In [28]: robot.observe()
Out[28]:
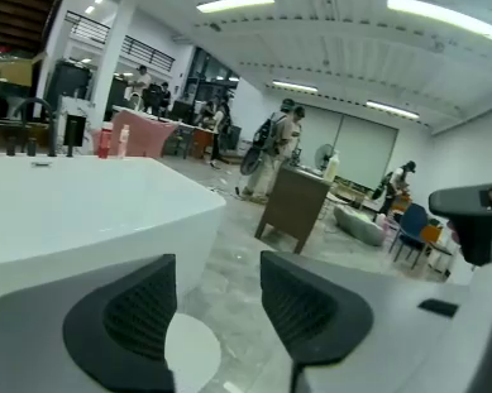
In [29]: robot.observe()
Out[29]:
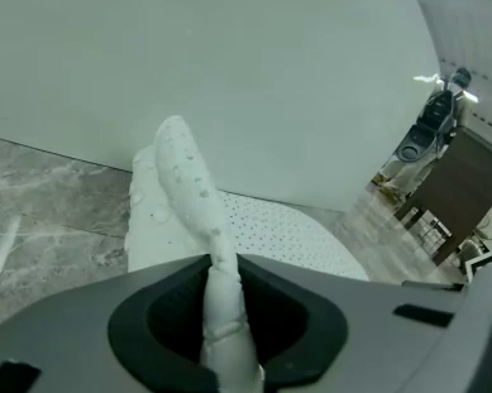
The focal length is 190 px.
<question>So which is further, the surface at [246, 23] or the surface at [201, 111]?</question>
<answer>The surface at [201, 111]</answer>
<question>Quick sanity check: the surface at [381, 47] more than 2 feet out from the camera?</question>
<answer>No</answer>
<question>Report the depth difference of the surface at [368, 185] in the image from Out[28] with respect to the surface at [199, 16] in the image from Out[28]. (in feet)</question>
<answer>7.4 feet</answer>
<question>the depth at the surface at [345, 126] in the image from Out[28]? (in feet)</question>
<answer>15.0 feet</answer>
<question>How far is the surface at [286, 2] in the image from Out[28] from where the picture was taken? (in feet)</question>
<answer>5.8 feet</answer>
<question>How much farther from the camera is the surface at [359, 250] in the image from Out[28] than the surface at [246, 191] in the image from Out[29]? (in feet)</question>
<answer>6.7 feet</answer>
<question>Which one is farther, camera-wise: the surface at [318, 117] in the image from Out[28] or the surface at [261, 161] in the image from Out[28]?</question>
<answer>The surface at [318, 117] in the image from Out[28]</answer>
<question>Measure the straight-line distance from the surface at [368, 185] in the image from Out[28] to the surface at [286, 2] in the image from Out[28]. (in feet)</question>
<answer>15.2 feet</answer>
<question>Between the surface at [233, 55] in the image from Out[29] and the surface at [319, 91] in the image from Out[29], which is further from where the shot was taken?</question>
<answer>The surface at [319, 91] in the image from Out[29]</answer>
